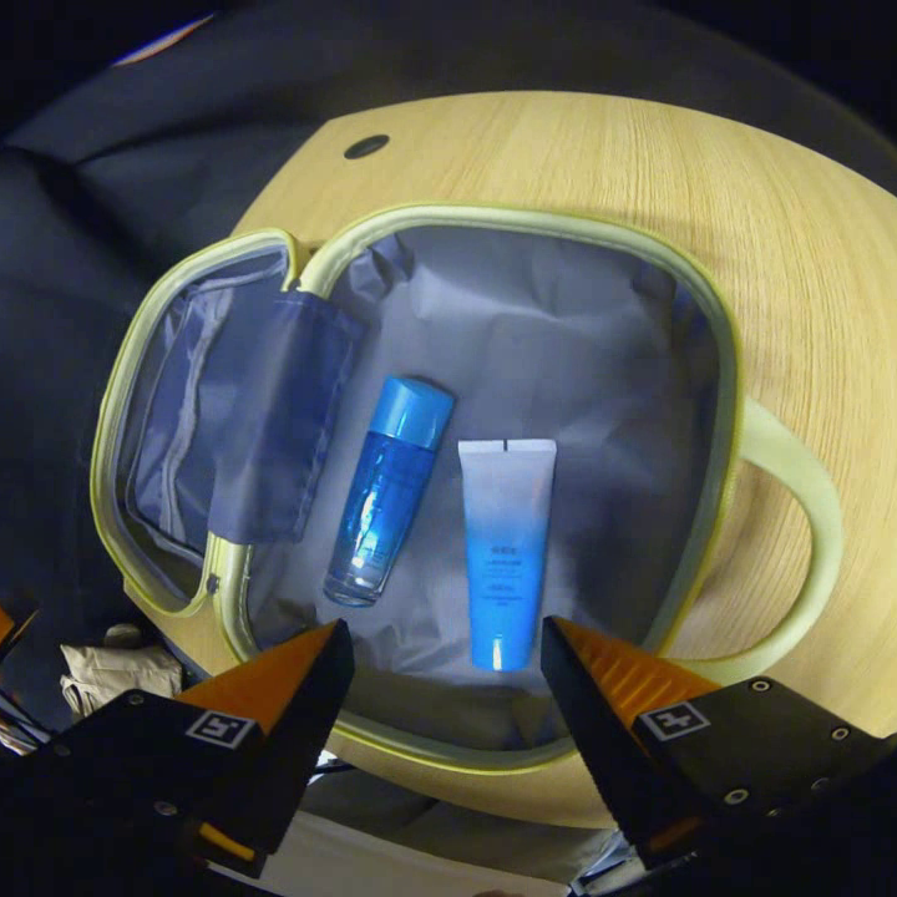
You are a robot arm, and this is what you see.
<question>Where would the blue bottle be in the camera's coordinate system (x right, y down, z forward)? Give x, y, z in cm.</question>
<answer>(-2.6, 2.0, 21.5)</answer>
<question>Give three numbers, x, y, z, in cm: the position of the white-to-blue tube relative to the camera, with axes x right, y down, z forward.</question>
<answer>(3.6, 5.0, 19.1)</answer>
